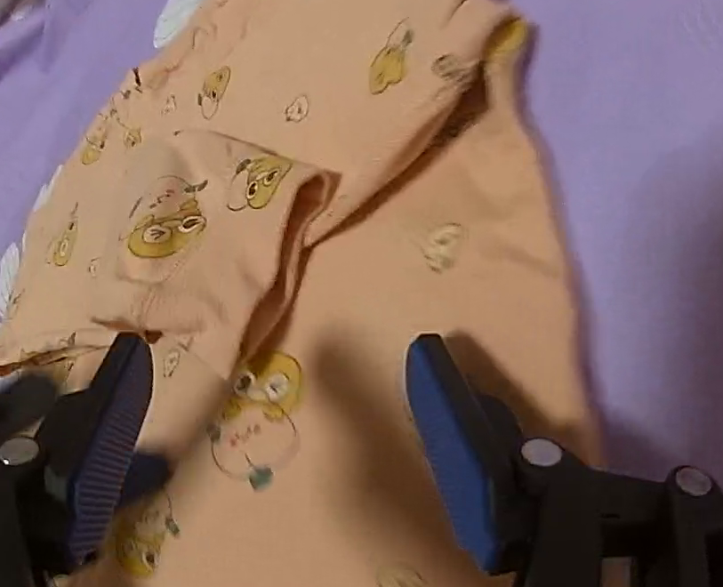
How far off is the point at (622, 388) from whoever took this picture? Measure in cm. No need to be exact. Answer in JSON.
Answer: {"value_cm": 11}
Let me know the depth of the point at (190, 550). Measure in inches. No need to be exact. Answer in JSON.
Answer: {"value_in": 7}
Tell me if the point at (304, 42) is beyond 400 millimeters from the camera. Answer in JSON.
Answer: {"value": false}
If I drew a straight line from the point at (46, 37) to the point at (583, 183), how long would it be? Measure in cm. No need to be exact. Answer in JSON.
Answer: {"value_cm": 57}
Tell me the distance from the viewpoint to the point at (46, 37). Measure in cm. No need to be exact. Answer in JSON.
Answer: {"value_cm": 46}
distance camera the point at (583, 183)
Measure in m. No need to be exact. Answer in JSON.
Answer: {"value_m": 0.12}
